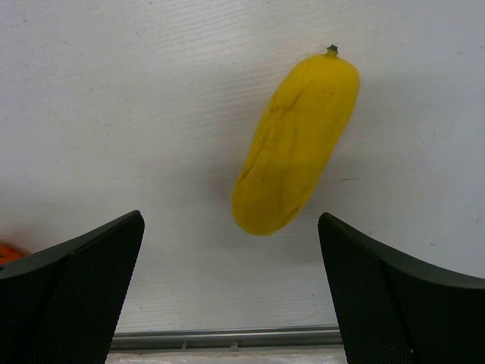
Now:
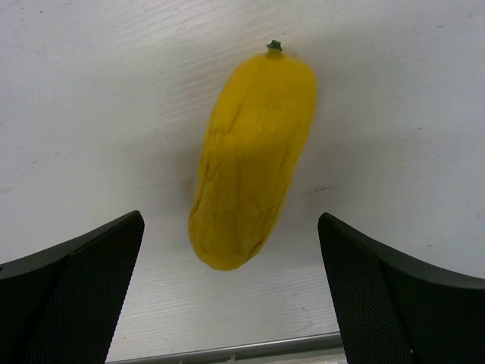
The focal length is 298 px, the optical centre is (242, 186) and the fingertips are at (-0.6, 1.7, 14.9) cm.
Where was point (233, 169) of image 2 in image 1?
[288, 140]
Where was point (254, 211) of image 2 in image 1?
[297, 181]
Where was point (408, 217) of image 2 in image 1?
[417, 215]
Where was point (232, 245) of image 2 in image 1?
[273, 207]
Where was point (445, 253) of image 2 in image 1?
[447, 254]
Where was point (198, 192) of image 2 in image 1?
[251, 160]
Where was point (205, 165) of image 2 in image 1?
[263, 136]
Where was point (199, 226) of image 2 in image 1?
[245, 191]
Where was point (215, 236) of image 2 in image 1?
[260, 199]
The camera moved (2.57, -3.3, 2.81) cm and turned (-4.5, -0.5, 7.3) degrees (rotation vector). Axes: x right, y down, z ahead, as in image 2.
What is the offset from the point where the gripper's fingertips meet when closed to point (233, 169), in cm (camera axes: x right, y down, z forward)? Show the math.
In image 1: (288, 140)
Lens distortion: small
Corrected for the turn = (288, 140) rotated by (4.5, 0.5, -7.3) degrees = (284, 110)
Disparity in y = 110 - 169 = -59 px
Pixels from centre = 110 - 186 = -76 px
Depth = (focal length * move down - pixels from centre * move ahead) / disparity = (298 * (-3.3) - (-76) * 2.81) / (-59) = (-983.4 - (-213.56)) / (-59) = -769.84 / (-59) = 13.0 cm
Right of the camera = (x - centre x) * depth / focal length = (233 - 242) * 13.0 / 298 = -0.4 cm
Down from the camera = (y - centre y) * depth / focal length = (169 - 186) * 13.0 / 298 = -0.7 cm
Offset = (right, down, depth) - fingertips = (-0.4, -0.7, 13.0) - (-0.6, 1.7, 14.9) = (0.2, -2.4, -1.9) cm
Would closing now pinch that exact spot? no
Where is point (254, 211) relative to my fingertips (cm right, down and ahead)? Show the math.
In image 1: (297, 181)
Lens distortion: small
Corrected for the turn = (297, 181) rotated by (4.5, 0.5, -7.3) degrees = (297, 150)
Disparity in y = 150 - 211 = -61 px
Pixels from centre = 150 - 186 = -36 px
Depth = (focal length * move down - pixels from centre * move ahead) / disparity = (298 * (-3.3) - (-36) * 2.81) / (-61) = (-983.4 - (-101.16)) / (-61) = -882.24 / (-61) = 14.5 cm
Right of the camera = (x - centre x) * depth / focal length = (254 - 242) * 14.5 / 298 = 0.6 cm
Down from the camera = (y - centre y) * depth / focal length = (211 - 186) * 14.5 / 298 = 1.2 cm
Offset = (right, down, depth) - fingertips = (0.6, 1.2, 14.5) - (-0.6, 1.7, 14.9) = (1.2, -0.5, -0.4) cm
Would closing now pinch that exact spot? yes
